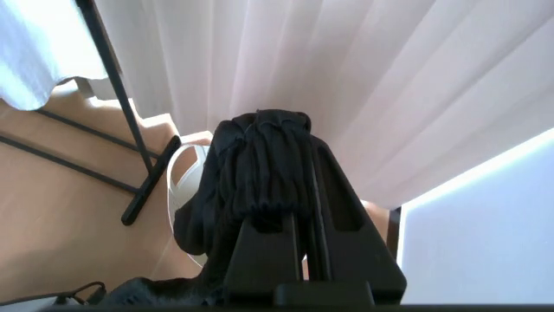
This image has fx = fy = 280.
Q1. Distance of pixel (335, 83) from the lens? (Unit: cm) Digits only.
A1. 74.9

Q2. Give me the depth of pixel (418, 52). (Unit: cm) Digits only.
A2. 60.3

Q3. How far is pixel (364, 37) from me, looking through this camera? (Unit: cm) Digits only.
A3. 61.6

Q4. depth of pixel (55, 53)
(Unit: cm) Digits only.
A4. 79.4

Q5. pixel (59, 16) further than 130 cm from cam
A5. Nope.

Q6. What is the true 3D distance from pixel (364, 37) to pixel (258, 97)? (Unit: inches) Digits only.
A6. 15.0

